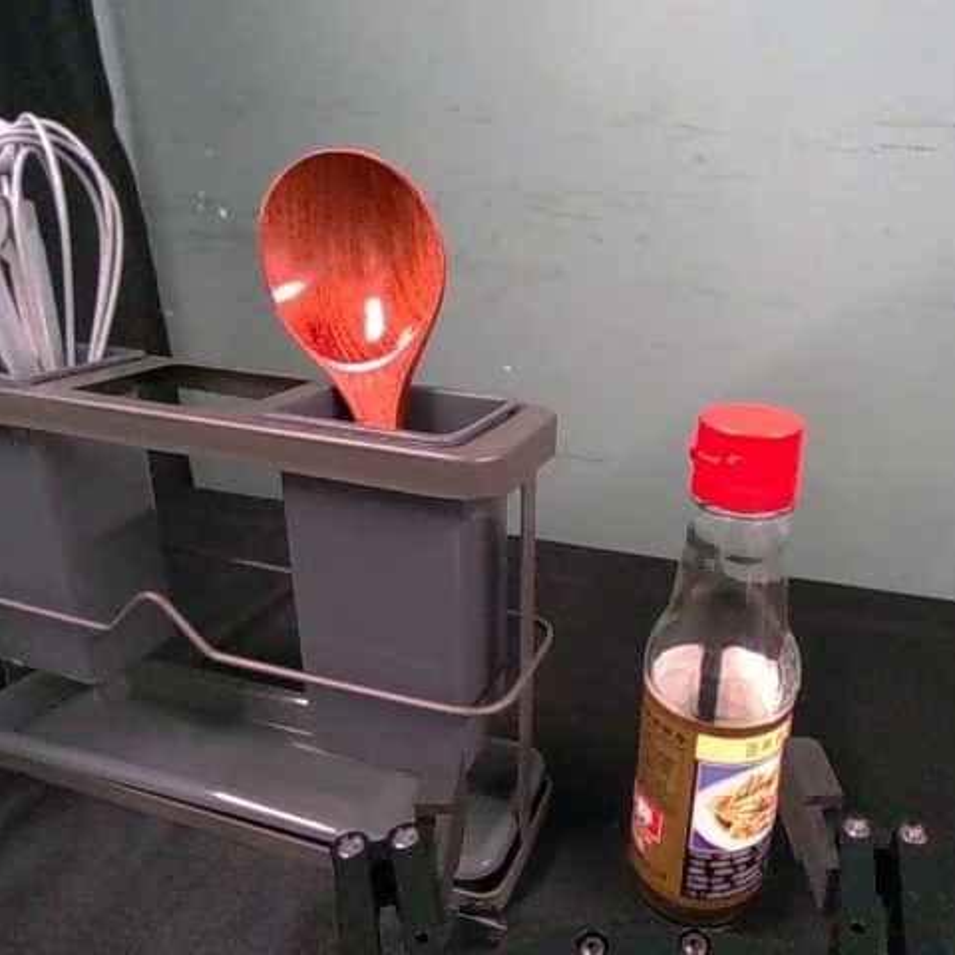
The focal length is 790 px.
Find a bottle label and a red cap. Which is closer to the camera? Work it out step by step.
Bottle label: pixel (705, 786), depth ≈ 22.8 cm
Red cap: pixel (745, 452), depth ≈ 20.0 cm
Compare the depths: 20.0 < 22.8
Answer: red cap
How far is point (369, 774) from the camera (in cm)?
30.0
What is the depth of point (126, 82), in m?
0.801
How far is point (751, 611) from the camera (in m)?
0.218
